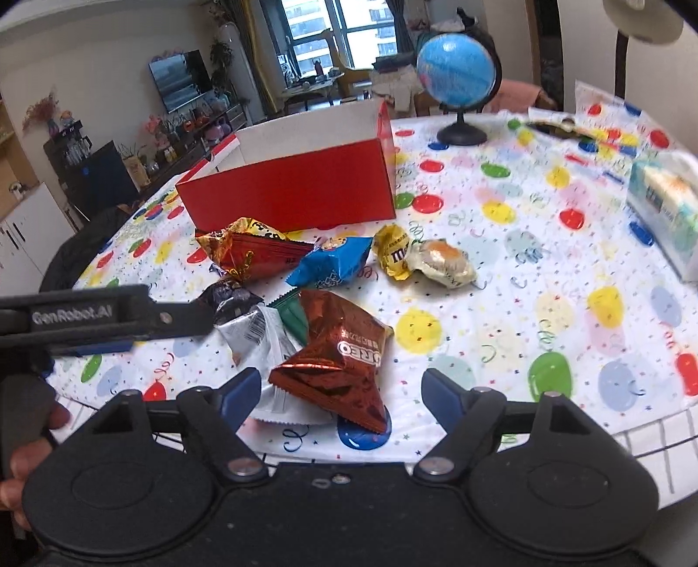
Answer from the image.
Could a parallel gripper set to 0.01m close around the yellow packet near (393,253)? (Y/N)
N
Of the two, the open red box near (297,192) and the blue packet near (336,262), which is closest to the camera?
the blue packet
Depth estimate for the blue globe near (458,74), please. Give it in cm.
about 39.7cm
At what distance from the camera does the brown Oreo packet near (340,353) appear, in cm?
about 19.4cm
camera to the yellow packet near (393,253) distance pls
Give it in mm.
about 298mm
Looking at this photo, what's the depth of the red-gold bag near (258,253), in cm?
about 31.5cm
